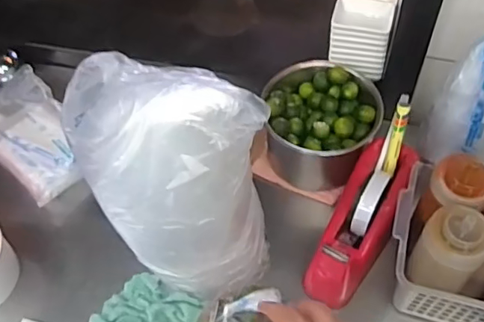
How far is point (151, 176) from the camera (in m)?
0.487
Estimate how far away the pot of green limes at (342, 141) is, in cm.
71.6
